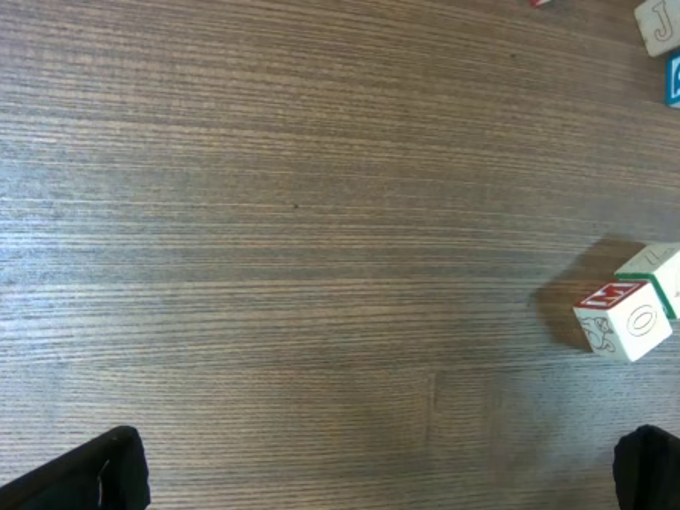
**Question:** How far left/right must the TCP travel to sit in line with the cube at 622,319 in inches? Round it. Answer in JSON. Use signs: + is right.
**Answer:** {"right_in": 4}

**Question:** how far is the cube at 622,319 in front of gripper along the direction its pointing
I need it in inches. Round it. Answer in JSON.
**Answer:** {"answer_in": 5}

